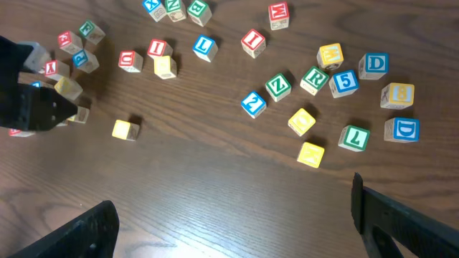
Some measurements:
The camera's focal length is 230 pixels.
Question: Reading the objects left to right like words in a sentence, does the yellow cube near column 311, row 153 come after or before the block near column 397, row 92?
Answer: Before

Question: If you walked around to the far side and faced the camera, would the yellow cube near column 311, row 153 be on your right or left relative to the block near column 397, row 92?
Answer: Right

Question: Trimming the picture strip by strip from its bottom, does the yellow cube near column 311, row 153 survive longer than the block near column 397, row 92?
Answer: No

